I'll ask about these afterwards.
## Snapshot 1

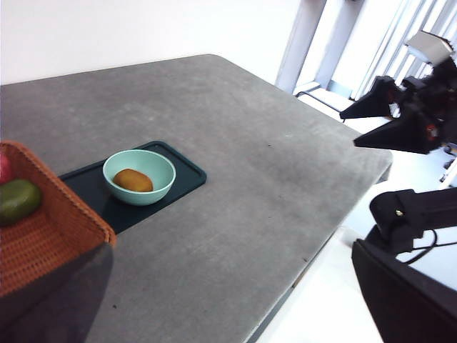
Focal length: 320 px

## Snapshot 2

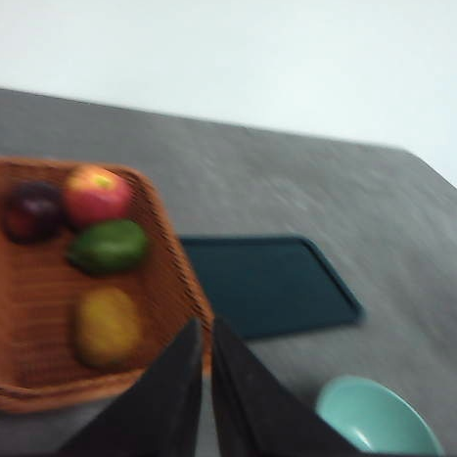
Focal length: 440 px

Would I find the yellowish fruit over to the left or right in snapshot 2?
Left.
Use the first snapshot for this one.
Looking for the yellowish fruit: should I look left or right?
Left.
